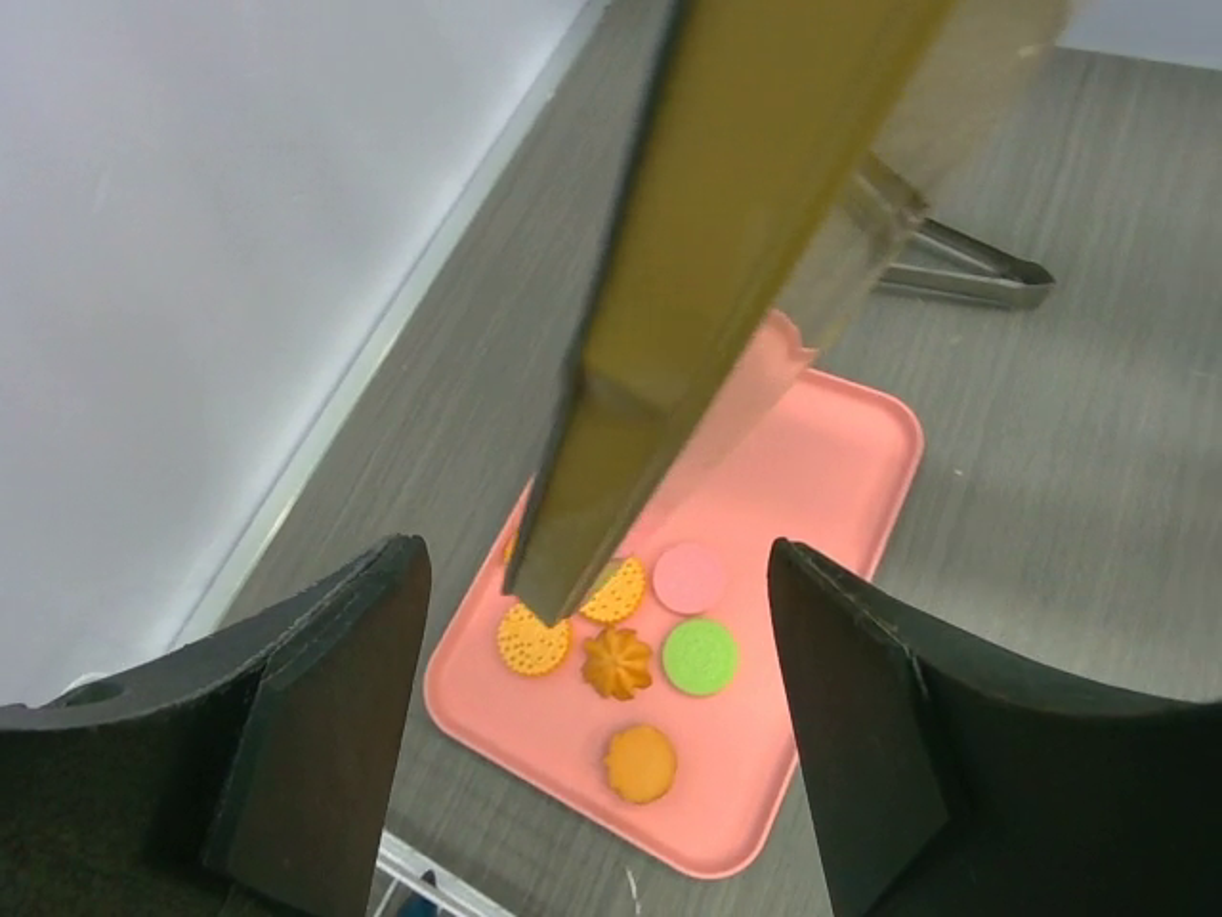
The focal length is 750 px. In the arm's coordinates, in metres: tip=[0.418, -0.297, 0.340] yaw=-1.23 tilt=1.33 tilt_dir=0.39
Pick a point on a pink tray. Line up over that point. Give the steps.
Pink tray: at (821, 476)
Going straight down, the gripper lands at: (720, 729)
Error right in the picture ≈ 0.074 m
Error up in the picture ≈ 0.149 m
Picture right, in the arm's axes = (cos(yaw), sin(yaw)) = (cos(-1.23), sin(-1.23)) = (0.334, -0.942)
Picture up, in the arm's axes = (-sin(yaw), cos(yaw)) = (0.942, 0.334)
Move = error right * picture right + error up * picture up = 0.074 * (0.334, -0.942) + 0.149 * (0.942, 0.334) = (0.165, -0.020) m
Goal = tip + move = (0.418, -0.297) + (0.165, -0.020) = (0.583, -0.317) m
Distance to move = sqrt(0.165^2 + (-0.020)^2) = 0.166 m
Lined up before the move (within 0.02 m)? 0.166 >= 0.02, so no
